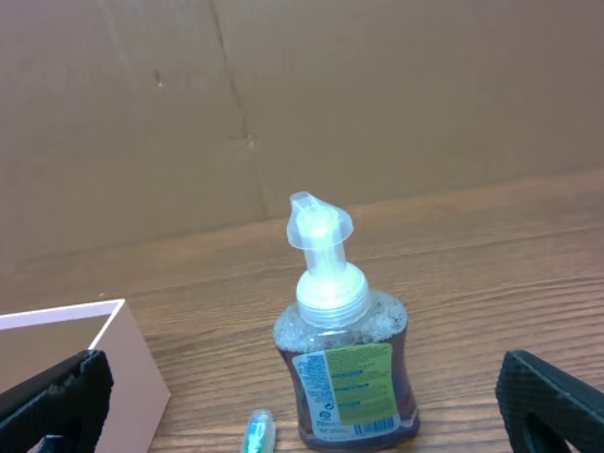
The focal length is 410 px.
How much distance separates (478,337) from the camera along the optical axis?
1.129 ft

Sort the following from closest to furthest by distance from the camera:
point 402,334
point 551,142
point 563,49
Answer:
point 402,334
point 563,49
point 551,142

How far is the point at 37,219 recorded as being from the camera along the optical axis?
0.652m

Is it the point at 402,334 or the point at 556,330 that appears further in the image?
the point at 556,330

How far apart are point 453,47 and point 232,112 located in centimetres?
30.6

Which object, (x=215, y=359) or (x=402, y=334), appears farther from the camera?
(x=215, y=359)

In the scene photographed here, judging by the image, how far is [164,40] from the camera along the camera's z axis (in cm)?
53.0

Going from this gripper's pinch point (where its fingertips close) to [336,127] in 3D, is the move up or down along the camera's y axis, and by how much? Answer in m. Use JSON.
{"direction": "up", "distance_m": 0.174}

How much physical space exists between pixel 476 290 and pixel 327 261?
0.779ft

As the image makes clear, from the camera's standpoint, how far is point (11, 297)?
573mm

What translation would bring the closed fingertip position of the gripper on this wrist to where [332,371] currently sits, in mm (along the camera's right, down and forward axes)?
(19, 49, 138)

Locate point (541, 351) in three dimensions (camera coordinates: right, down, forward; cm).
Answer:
(18.7, 9.8, 31.9)

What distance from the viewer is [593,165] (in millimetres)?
588

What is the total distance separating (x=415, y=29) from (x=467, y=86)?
0.103m

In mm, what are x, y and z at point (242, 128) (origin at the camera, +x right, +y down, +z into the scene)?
(-85, -139, 580)

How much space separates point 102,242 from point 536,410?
697 mm

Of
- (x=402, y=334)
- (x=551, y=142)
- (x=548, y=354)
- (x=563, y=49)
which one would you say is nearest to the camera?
(x=402, y=334)

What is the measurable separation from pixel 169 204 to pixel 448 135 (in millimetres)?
429

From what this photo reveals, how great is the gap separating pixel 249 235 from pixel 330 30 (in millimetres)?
301

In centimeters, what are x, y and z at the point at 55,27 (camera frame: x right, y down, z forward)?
(-32.2, -26.1, 52.5)

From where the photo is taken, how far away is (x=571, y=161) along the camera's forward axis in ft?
1.925

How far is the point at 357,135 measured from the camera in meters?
0.579

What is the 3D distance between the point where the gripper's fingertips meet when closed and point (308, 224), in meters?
0.133

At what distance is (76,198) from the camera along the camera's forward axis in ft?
2.078

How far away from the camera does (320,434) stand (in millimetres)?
260

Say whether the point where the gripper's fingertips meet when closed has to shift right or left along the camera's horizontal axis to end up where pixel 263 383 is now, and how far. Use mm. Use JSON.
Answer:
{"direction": "left", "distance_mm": 31}

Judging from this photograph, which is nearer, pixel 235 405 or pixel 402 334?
pixel 402 334
